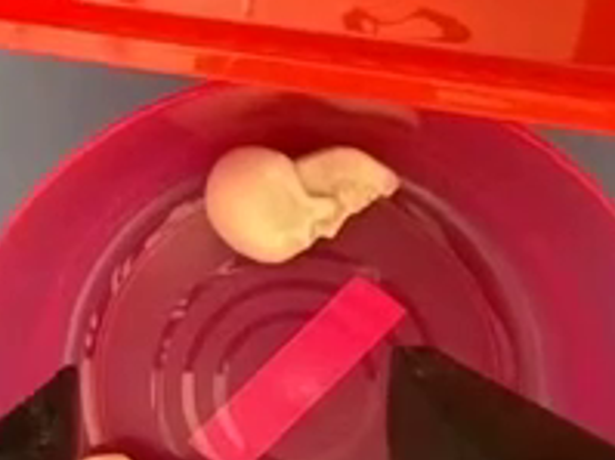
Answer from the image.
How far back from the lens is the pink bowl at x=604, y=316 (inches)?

6.9 inches

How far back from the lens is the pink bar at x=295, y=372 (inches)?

7.9 inches

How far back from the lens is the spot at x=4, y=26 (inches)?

5.4 inches

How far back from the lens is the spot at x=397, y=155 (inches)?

7.5 inches

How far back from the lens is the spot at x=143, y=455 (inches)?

7.9 inches

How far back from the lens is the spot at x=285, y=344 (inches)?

7.9 inches

